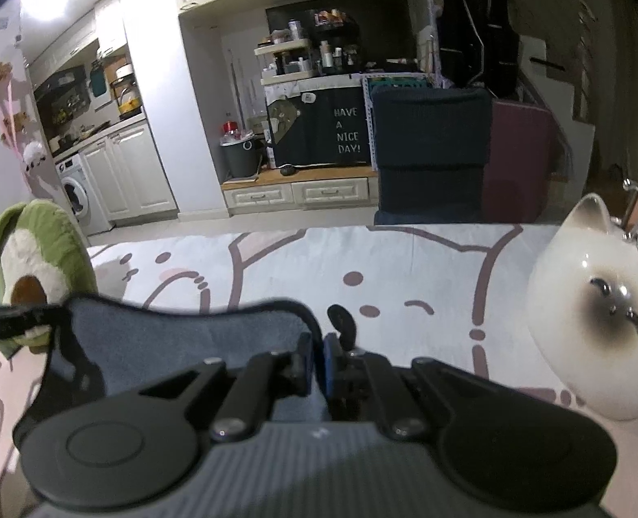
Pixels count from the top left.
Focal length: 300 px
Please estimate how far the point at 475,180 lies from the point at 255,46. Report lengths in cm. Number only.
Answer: 180.6
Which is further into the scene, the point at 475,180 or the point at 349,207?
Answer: point at 349,207
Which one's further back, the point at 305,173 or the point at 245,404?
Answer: point at 305,173
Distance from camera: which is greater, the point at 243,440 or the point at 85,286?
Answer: point at 85,286
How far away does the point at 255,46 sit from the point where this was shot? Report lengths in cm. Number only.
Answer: 174.1
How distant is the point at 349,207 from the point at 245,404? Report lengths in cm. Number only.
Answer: 193.1
